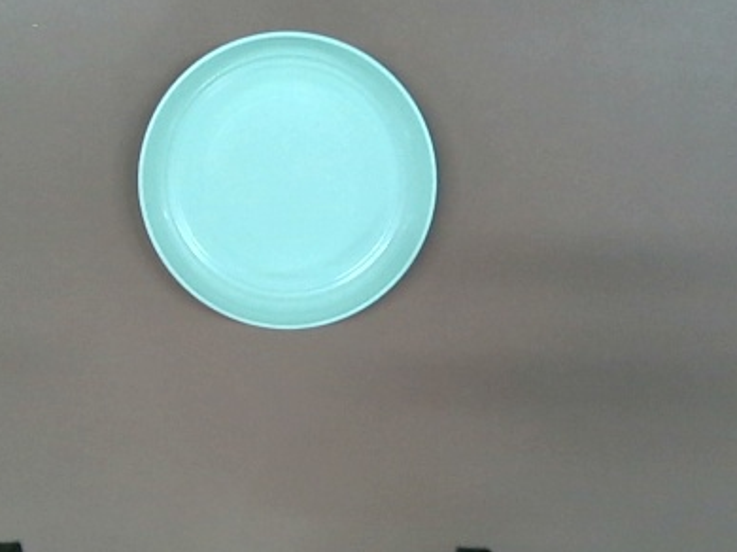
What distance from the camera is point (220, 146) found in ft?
1.620

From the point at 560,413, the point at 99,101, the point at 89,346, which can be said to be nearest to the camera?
the point at 99,101

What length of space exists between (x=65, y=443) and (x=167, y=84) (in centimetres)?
28.5

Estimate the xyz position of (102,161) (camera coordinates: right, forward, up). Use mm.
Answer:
(-184, 493, 79)

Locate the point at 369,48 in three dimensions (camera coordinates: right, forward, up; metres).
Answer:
(0.000, 0.491, 0.151)

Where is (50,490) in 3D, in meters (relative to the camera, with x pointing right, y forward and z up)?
(-0.254, 0.555, -0.171)

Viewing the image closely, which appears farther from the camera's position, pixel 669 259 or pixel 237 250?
pixel 669 259

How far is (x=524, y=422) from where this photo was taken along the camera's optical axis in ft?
1.879

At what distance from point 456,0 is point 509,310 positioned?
0.716 feet

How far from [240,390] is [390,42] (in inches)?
10.66

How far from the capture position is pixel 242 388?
54.6 cm

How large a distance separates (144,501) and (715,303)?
0.460 metres

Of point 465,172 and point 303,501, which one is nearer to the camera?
point 465,172

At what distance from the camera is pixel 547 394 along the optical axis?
568mm

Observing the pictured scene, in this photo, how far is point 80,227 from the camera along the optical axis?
504 millimetres

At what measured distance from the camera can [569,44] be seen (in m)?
0.503

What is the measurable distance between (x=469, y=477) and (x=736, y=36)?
0.363 meters

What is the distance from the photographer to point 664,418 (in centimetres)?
58.2

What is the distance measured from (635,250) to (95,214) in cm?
38.6

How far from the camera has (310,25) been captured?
1.586 feet

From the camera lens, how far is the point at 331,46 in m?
0.467

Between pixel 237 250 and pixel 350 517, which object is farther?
pixel 350 517

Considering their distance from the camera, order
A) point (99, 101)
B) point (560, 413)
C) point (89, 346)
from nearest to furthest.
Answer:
point (99, 101) < point (89, 346) < point (560, 413)
